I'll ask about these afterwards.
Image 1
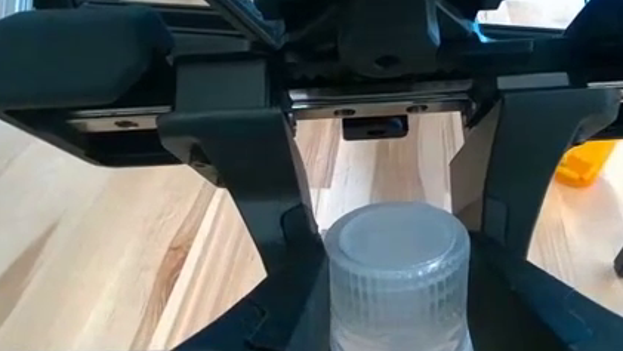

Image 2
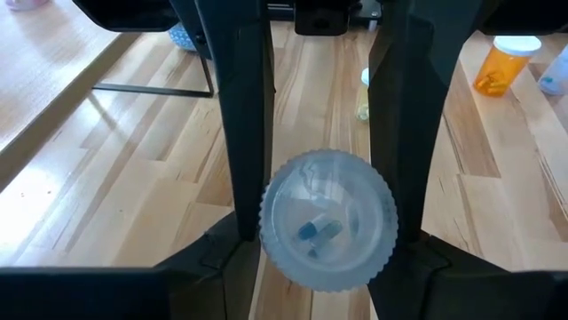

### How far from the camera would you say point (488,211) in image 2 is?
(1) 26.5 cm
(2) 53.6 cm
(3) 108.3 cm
(1)

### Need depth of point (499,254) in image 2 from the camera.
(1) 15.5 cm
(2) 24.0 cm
(2)

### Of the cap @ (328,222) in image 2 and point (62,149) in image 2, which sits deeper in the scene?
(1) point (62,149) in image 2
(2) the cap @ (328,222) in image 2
(1)

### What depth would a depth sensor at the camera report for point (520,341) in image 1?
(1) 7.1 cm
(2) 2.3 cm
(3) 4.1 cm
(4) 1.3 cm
(1)

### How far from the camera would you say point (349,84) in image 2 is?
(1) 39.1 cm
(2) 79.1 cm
(1)

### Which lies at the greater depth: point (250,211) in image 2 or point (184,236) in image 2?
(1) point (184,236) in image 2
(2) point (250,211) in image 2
(1)

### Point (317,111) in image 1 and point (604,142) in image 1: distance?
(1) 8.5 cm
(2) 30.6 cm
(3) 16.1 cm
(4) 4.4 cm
(2)

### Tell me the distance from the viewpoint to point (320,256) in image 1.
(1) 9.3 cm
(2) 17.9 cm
(1)

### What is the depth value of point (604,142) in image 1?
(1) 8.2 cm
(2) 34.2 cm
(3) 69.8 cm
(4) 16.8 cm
(2)

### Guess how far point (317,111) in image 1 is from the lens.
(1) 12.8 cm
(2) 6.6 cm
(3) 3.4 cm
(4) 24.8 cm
(1)

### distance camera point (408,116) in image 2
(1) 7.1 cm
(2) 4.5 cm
(1)

